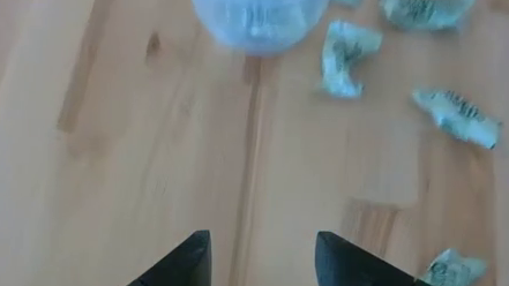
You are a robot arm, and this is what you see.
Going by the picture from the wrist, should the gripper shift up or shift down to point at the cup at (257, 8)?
Should be up.
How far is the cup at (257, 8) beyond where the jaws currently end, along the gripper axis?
Estimated 0.107m.
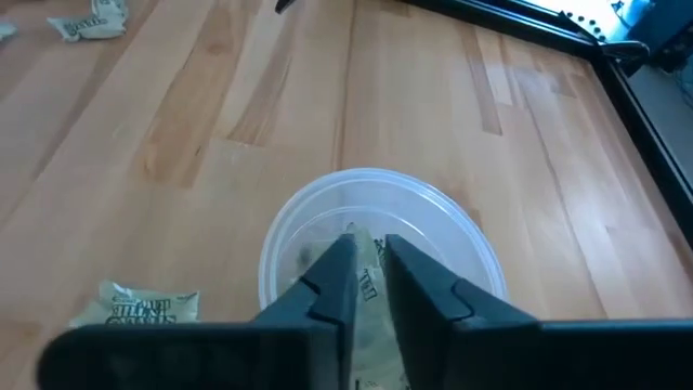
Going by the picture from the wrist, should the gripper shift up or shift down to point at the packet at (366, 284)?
Should be down.
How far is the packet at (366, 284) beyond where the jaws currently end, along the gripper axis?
Estimated 0.029m.
